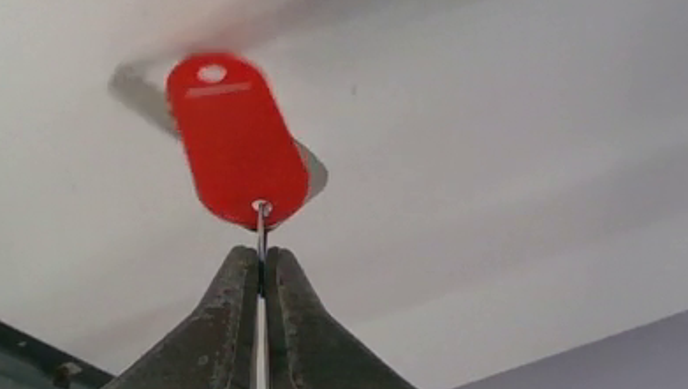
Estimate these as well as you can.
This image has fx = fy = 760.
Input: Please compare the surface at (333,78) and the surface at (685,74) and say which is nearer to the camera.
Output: Closer: the surface at (333,78)
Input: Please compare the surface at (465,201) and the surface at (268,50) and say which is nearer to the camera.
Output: Closer: the surface at (268,50)
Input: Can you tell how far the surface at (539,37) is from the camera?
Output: It's about 201 mm away.
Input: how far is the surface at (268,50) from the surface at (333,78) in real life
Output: Best guess: 23 mm.
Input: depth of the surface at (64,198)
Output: It's roughly 198 mm from the lens.
